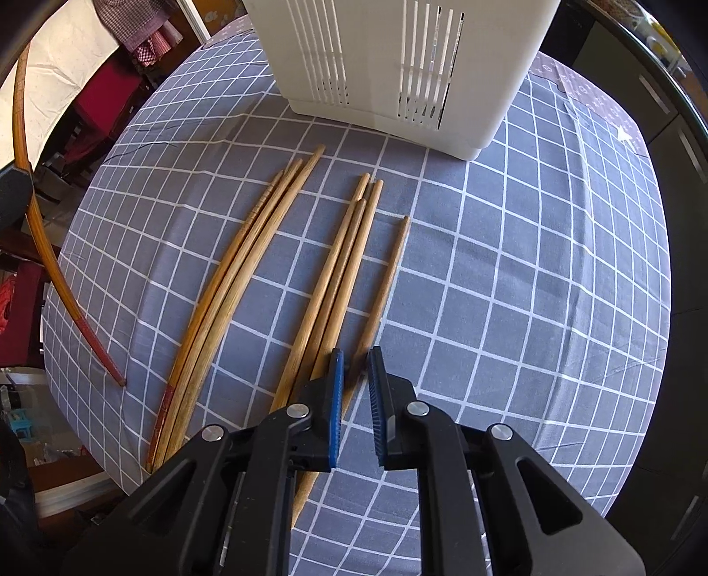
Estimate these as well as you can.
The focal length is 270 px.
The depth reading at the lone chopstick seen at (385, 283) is thirteen centimetres.
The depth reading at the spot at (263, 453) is six centimetres.
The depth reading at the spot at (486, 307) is thirteen centimetres.
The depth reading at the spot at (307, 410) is eight centimetres.
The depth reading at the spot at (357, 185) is fifteen centimetres.
